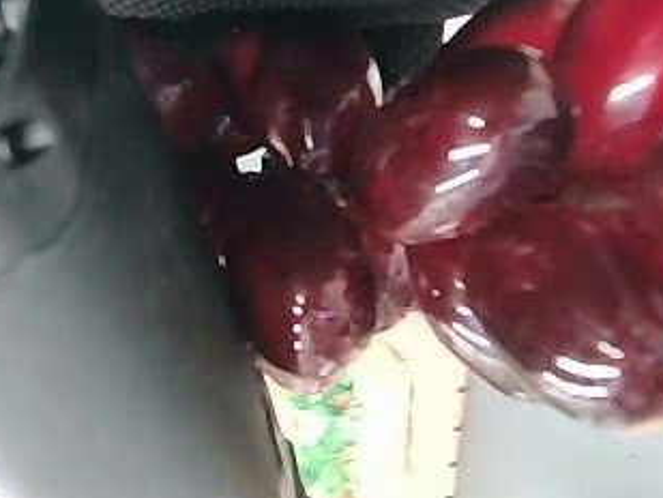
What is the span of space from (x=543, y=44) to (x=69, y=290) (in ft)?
0.216

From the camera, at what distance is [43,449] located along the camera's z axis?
66mm

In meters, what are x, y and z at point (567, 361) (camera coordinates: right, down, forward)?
(0.026, 0.012, 0.080)

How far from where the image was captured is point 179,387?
0.236 ft

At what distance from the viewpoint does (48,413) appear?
0.063 m

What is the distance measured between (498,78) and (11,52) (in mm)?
57

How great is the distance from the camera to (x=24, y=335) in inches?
2.20

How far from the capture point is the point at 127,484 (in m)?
0.074

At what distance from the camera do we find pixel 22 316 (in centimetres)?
5.5

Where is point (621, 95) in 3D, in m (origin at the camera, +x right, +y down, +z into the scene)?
(0.032, -0.018, 0.082)

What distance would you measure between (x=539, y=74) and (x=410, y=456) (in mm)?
806

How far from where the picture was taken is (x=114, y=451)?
7.0 centimetres

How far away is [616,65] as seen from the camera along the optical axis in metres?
0.081

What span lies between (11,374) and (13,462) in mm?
14

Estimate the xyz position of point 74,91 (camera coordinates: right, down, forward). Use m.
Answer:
(-0.021, -0.013, 0.051)

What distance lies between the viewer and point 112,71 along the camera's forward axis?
0.057 m

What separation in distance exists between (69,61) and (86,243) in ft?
0.051
